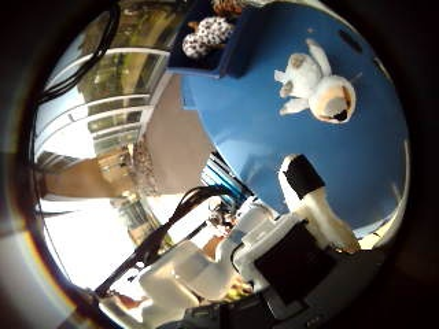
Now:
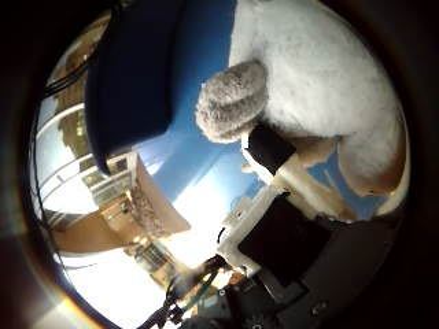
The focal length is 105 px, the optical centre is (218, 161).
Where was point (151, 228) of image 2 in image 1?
[144, 185]
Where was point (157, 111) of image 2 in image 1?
[241, 69]
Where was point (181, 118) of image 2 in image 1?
[253, 77]
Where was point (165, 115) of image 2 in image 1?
[243, 73]
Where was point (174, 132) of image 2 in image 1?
[245, 82]
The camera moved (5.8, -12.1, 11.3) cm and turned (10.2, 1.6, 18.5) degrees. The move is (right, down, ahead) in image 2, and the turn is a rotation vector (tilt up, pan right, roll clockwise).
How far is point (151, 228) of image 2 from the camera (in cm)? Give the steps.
In image 1: (144, 185)
Lens distortion: too large to triangulate
Depth ≈ 453.9 cm
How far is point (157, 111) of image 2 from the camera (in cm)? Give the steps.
In image 1: (241, 69)
Lens distortion: too large to triangulate
Depth ≈ 10.9 cm
